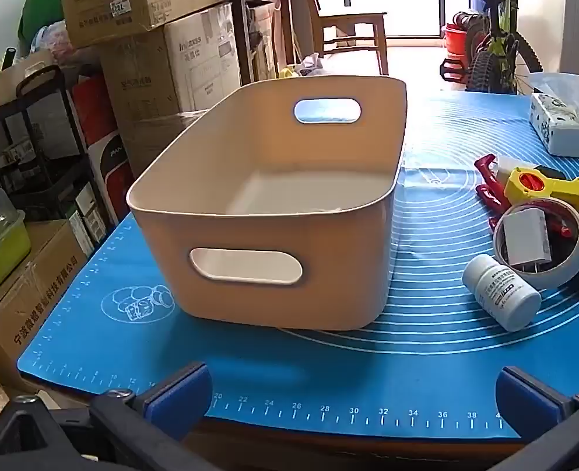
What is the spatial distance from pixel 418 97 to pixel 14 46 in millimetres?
1399

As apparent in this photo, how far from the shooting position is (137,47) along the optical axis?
1055 mm

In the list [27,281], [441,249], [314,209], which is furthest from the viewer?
[27,281]

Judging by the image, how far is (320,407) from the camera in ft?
0.921

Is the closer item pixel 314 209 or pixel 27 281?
pixel 314 209

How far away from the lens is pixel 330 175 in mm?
534

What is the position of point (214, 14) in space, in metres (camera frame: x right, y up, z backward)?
(-0.252, 0.683, -1.221)

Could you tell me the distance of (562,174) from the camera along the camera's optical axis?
409mm

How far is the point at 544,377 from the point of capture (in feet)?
0.852

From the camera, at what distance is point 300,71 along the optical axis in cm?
202.6

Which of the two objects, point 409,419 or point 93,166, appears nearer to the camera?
point 409,419

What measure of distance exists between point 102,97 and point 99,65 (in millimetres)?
99

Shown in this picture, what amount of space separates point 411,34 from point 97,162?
109.94 inches

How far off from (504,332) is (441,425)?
99 mm

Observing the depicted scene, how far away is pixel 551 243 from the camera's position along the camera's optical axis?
333mm

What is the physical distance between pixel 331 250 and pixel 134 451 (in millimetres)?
211

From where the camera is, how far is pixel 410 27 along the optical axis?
3.095m

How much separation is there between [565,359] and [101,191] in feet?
4.284

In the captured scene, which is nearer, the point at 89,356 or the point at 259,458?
the point at 259,458

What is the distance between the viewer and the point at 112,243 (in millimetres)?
497

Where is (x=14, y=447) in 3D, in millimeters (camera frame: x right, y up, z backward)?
(-62, -44, -73)

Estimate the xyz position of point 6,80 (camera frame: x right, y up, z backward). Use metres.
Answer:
(-0.722, 0.389, -0.871)

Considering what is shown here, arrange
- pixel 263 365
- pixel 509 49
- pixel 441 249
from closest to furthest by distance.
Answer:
pixel 263 365
pixel 441 249
pixel 509 49
